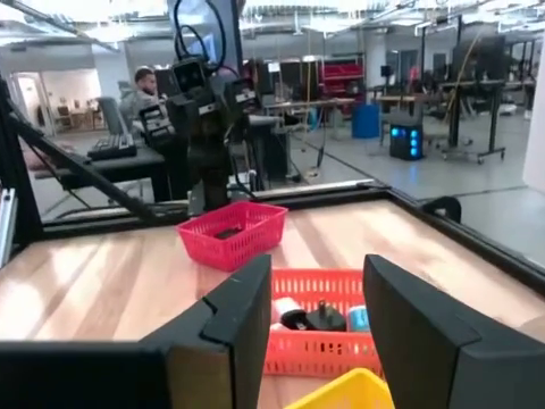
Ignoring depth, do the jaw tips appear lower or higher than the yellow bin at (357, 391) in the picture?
Higher.

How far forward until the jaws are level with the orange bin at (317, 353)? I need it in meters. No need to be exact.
0.16 meters.

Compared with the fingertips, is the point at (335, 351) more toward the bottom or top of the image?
Bottom.

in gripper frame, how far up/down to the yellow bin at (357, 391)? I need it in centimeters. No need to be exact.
Down 15 centimeters.

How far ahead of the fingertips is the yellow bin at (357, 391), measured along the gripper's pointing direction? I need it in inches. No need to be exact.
4 inches.

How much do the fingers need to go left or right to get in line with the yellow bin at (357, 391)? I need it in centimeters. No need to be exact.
Right 4 centimeters.

